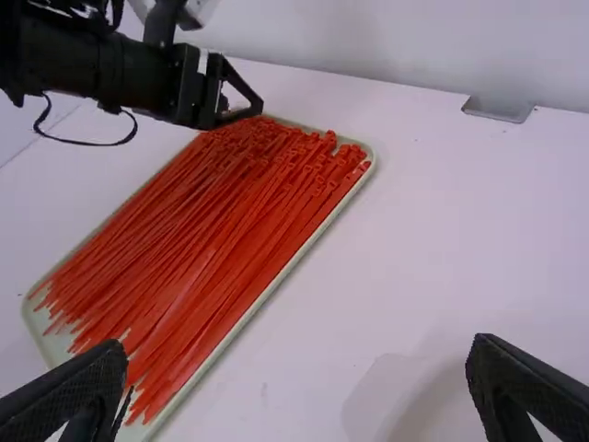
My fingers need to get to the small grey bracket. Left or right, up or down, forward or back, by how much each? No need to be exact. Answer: 22cm right, 2cm up, 33cm forward.
